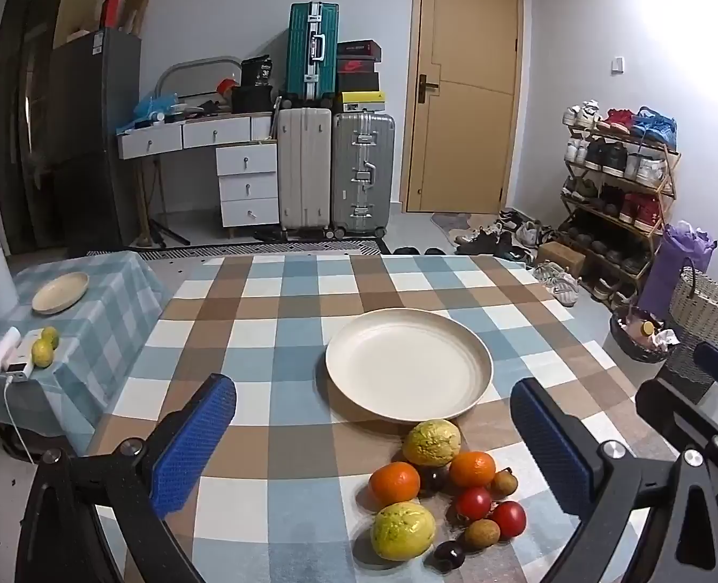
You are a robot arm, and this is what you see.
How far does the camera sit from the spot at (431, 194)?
about 2.79 meters
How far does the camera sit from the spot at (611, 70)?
about 1.41 meters
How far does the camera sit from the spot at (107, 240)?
about 1.83 meters
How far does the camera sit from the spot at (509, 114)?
about 2.47 meters
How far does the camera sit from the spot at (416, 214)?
about 2.81 meters
